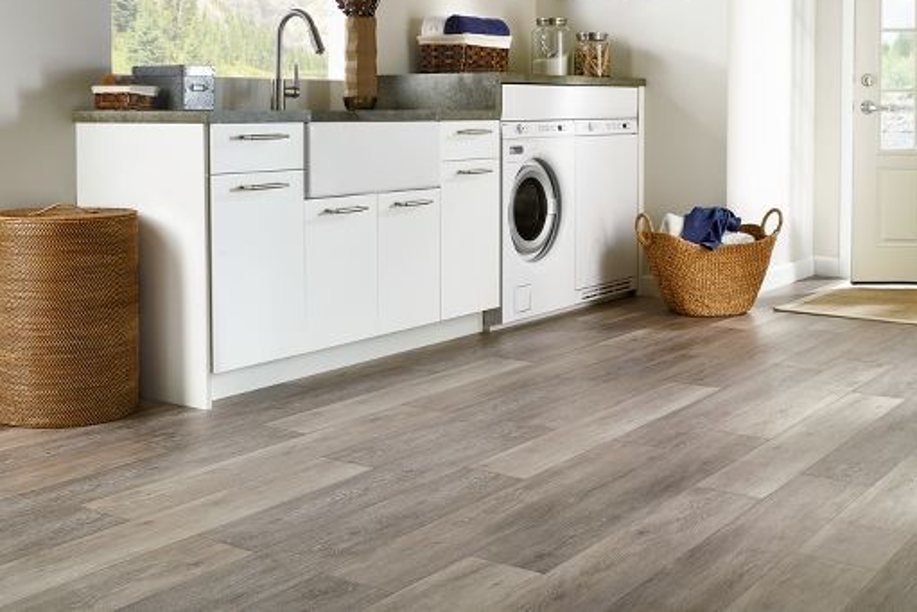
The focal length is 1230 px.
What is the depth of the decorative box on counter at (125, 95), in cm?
369.1
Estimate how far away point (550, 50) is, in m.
5.645
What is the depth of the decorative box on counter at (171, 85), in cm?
373.8
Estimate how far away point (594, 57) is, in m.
5.602
